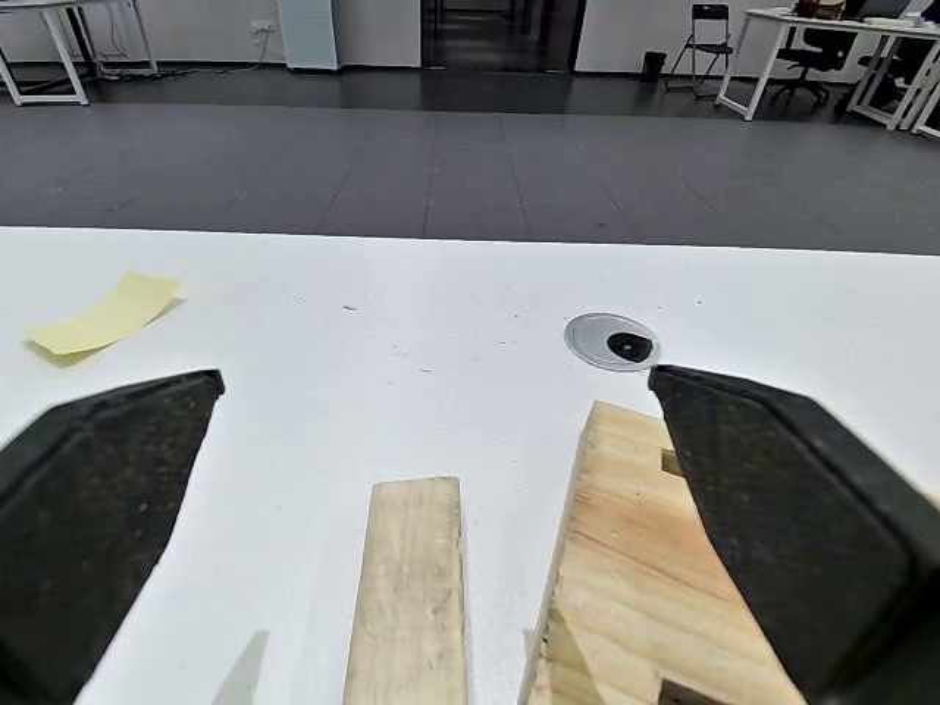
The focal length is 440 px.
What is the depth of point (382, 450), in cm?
22.7
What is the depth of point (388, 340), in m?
0.298
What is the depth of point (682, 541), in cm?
16.7
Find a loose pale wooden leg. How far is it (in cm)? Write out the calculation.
Position in the image: (409, 589)
Edge pixels: (359, 591), (463, 591)
Size in the image = 463 - 359 = 104 px
Real size ~ 3.7 cm
Distance = focal length * real size / size in the image = 440 * 3.7 / 104 = 15.7 cm
